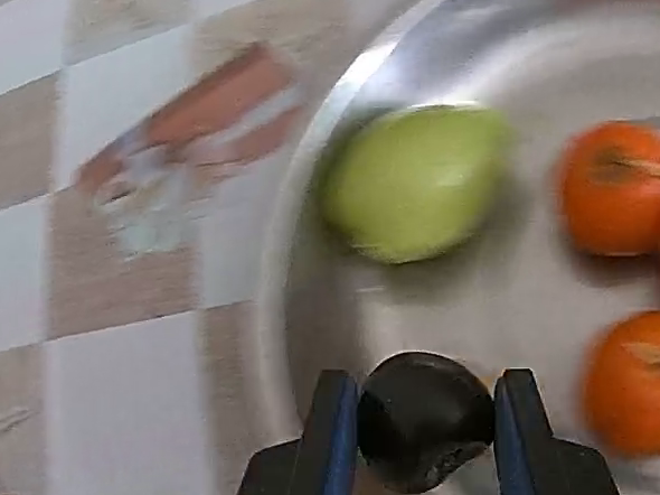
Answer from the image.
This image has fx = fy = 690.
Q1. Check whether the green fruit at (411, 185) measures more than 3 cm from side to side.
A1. yes

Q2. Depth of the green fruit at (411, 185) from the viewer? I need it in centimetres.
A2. Judging by eye, the green fruit at (411, 185) is 18.1 cm from the camera.

